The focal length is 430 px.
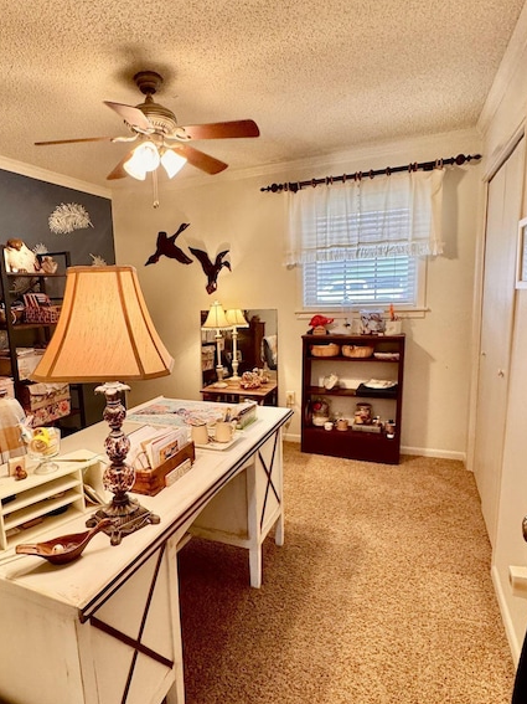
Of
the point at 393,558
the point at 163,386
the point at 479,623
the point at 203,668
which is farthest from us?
the point at 163,386

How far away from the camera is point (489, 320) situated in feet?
9.05

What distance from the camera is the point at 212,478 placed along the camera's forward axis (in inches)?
57.4

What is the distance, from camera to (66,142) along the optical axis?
2.11 meters

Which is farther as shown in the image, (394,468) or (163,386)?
(163,386)

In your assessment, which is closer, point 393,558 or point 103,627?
point 103,627

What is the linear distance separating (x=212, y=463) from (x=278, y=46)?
1.88m

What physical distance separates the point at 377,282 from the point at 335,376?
85cm

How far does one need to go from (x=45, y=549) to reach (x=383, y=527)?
2.10 meters

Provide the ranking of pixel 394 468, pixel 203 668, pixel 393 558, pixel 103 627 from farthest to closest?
pixel 394 468 > pixel 393 558 > pixel 203 668 > pixel 103 627

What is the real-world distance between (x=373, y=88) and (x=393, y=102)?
273 millimetres

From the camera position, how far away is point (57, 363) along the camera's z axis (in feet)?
3.40

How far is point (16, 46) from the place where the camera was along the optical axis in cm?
182

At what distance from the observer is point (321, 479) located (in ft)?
10.5

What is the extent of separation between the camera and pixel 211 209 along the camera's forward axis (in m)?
4.04

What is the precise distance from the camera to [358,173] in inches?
137

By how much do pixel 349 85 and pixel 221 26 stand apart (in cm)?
90

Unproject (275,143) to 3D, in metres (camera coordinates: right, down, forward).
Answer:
(0.07, -1.57, 3.32)

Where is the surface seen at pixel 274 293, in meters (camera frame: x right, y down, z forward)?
(0.08, -0.52, 3.96)

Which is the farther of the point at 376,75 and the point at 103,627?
the point at 376,75

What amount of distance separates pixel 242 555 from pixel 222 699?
0.85m

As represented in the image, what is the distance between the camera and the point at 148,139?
7.29 ft

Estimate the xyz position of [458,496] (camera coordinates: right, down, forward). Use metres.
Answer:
(1.27, 0.96, 3.00)
